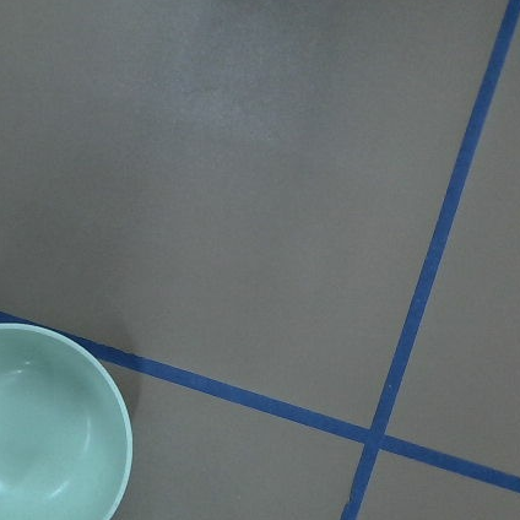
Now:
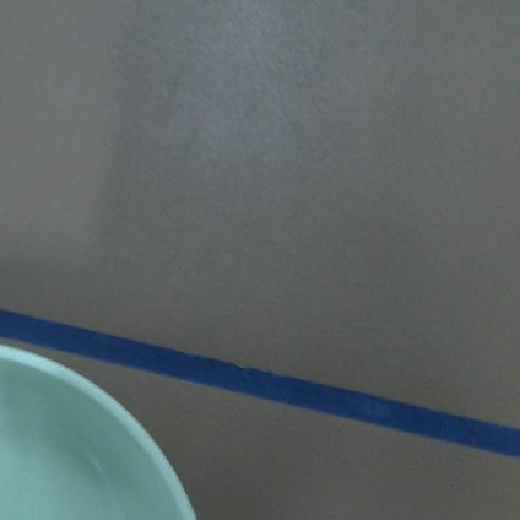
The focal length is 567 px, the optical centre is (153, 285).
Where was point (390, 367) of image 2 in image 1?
[204, 360]
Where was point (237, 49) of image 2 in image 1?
[140, 173]
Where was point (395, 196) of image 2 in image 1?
[219, 267]
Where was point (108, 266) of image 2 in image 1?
[55, 292]
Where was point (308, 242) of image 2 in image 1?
[168, 288]
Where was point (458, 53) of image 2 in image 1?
[265, 187]
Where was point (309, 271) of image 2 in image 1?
[167, 304]
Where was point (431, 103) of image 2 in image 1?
[246, 215]
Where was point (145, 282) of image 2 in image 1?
[75, 302]
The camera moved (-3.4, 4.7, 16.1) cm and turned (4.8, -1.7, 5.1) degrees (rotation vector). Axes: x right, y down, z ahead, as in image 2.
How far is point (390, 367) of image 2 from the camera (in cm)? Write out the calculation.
Match in image 1: (204, 360)
Lens distortion: small
Corrected for the turn = (204, 360) rotated by (-4.8, 1.7, -5.1) degrees = (231, 404)
Shift in x = 231 - 390 = -159 px
Pixels from centre = 231 - 153 = 78 px
Depth = (focal length * move right - pixels from centre * move ahead) / shift = (567 * (-3.4) - 78 * 16.1) / (-159) = (-1927.8 - 1255.8) / (-159) = -3183.6 / (-159) = 20.0 cm
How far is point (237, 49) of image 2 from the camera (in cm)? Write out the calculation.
Match in image 1: (140, 173)
Lens distortion: small
Corrected for the turn = (140, 173) rotated by (-4.8, 1.7, -5.1) degrees = (149, 222)
Shift in y = 222 - 49 = 173 px
Pixels from centre = 222 - 285 = -63 px
Depth = (focal length * move down - pixels from centre * move ahead) / shift = (567 * 4.7 - (-63) * 16.1) / 173 = (2664.9 - (-1014.3)) / 173 = 3679.2 / 173 = 21.3 cm
